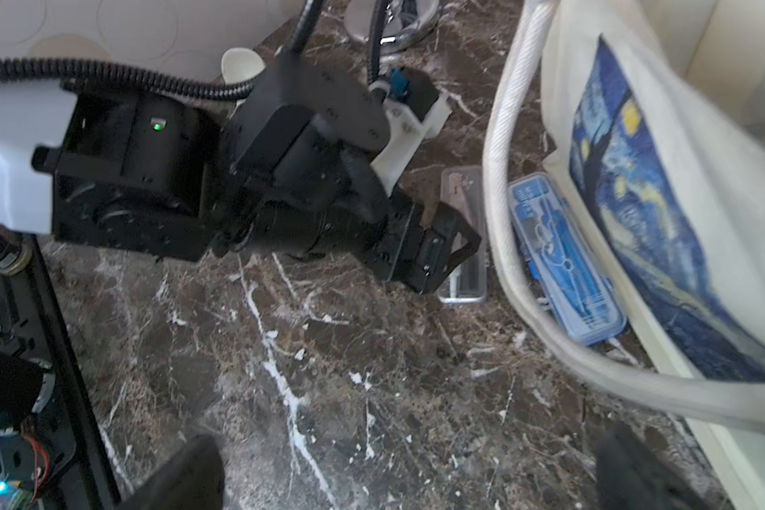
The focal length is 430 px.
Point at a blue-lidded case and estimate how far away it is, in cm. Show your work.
Location: (587, 312)
Opposite edges: (518, 180), (602, 340)
Span in pixels = √((602 − 518)² + (340 − 180)²) = 181 px
Actual span ≈ 15.5 cm
Distance from the camera = focal length × actual span / span in pixels = 430 × 15.5 / 181 = 36.8 cm
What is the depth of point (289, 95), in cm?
20.8
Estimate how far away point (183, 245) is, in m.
0.24
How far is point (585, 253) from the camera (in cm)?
37.7
